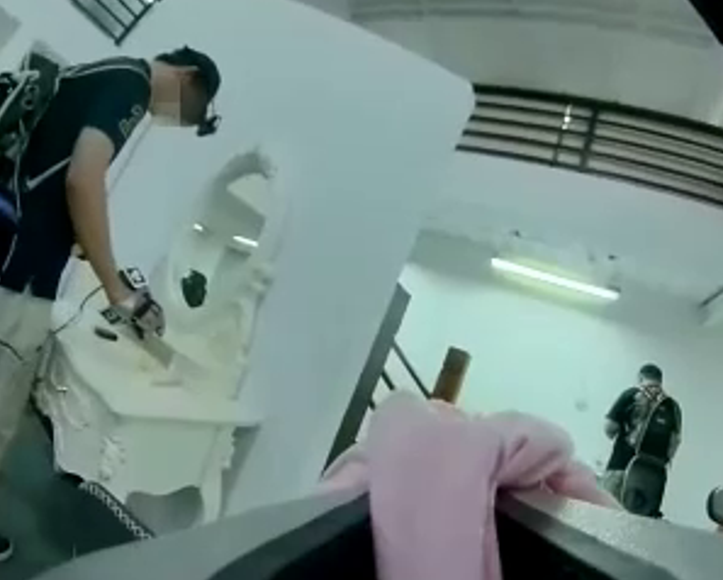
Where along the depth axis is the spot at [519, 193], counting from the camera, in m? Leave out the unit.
2.591
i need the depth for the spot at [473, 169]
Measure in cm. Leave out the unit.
278.8
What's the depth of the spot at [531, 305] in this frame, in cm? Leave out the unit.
340.9
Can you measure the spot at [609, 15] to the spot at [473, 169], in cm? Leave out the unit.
349.8
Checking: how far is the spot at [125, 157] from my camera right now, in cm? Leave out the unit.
203.3
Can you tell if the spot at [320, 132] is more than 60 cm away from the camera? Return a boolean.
true
